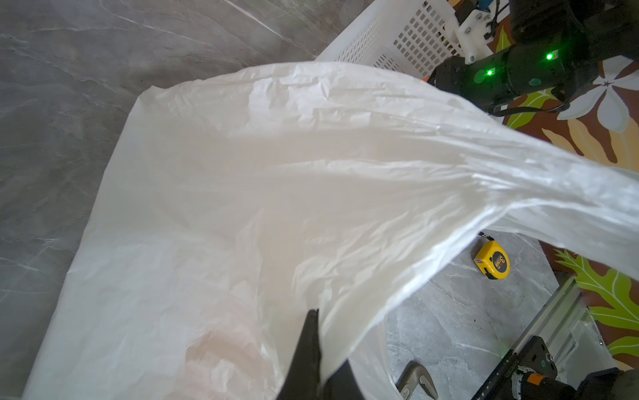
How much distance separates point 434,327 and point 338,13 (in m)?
0.562

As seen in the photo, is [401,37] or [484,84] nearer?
[484,84]

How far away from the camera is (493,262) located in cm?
40.2

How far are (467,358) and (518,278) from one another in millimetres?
207

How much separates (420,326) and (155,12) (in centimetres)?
58.1

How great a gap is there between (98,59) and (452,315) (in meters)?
0.612

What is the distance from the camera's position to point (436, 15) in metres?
0.395

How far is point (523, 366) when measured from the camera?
389 millimetres

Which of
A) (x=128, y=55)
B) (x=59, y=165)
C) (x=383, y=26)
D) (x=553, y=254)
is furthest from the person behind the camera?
(x=553, y=254)

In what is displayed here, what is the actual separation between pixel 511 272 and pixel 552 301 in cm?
13.0

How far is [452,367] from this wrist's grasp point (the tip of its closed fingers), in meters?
0.389

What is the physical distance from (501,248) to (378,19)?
17.06 inches

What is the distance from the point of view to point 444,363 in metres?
0.349

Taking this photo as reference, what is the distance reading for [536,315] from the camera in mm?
454

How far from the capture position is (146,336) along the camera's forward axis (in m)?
0.201

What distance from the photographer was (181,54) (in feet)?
1.022

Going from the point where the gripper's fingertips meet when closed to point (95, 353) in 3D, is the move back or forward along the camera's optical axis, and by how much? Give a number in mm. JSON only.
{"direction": "forward", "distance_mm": 96}

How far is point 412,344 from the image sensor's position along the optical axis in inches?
13.27

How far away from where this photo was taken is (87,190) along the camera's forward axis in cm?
24.2

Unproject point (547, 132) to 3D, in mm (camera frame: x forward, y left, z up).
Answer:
(482, -498, 132)

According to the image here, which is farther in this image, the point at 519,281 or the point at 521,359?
the point at 519,281

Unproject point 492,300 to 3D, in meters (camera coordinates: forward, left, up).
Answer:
(0.415, -0.324, -0.178)

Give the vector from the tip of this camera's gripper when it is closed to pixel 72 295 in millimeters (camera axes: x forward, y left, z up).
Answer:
(113, 229, -35)

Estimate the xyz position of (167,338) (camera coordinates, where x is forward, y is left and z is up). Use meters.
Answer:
(0.204, 0.138, -0.120)

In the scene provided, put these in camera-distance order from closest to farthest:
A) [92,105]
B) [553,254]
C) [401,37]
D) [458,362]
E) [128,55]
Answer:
[92,105] → [128,55] → [458,362] → [401,37] → [553,254]

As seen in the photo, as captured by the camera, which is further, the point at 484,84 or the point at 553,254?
the point at 553,254

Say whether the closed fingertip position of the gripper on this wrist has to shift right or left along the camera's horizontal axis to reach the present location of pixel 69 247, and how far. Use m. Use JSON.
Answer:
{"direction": "left", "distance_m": 0.254}
